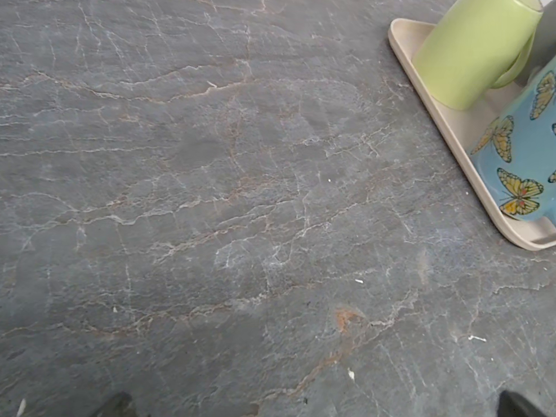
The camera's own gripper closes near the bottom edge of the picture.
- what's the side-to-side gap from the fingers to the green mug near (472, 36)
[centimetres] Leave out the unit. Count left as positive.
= -14.0
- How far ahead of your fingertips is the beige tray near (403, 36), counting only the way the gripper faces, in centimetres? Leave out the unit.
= 38.2
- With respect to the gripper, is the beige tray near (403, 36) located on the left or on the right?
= right
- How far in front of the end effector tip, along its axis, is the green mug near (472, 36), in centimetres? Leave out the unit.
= 30.5
